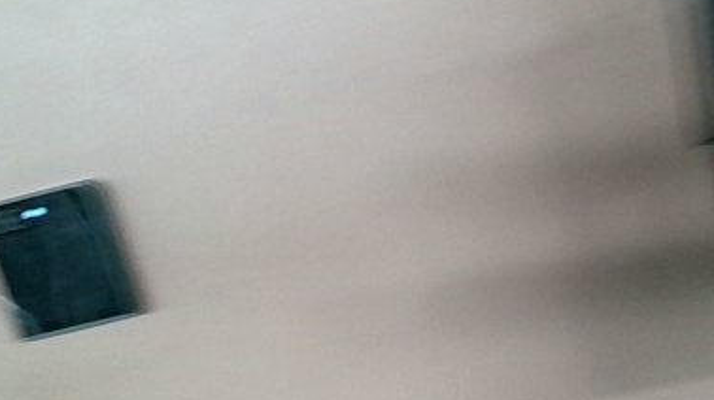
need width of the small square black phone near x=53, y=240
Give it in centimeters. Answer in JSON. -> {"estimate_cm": 7.7}
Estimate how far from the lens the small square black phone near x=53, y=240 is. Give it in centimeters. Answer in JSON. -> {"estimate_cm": 42.6}
